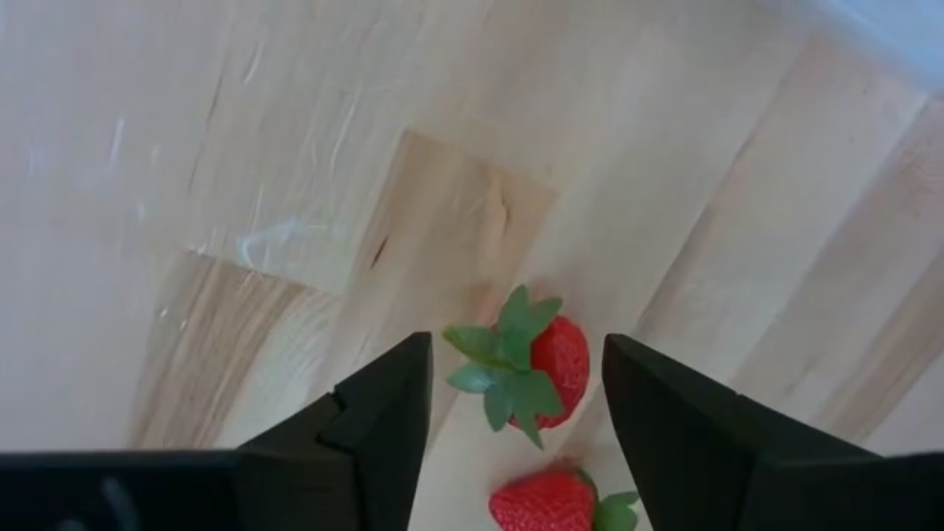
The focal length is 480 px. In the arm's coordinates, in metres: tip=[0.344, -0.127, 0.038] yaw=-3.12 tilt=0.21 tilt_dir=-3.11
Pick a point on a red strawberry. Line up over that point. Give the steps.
Red strawberry: pixel (525, 369)
Where the gripper would land: (501, 322)
Error right in the image ≈ 0.004 m
Error up in the image ≈ -0.009 m
Image right, in the arm's axes = (cos(yaw), sin(yaw)) = (cos(-3.12), sin(-3.12)) = (-1.000, -0.022)
Image up, in the arm's axes = (-sin(yaw), cos(yaw)) = (0.022, -1.000)
Move = error right × image right + error up × image up = 0.004 × (-1.000, -0.022) + (-0.009) × (0.022, -1.000) = (-0.004, 0.009) m
Target = tip + move = (0.344, -0.127) + (-0.004, 0.009) = (0.340, -0.118) m
Distance to move = √((-0.004)² + 0.009²) = 0.010 m
Lined up before the move (within 0.02 m)? 0.010 < 0.02, so yes
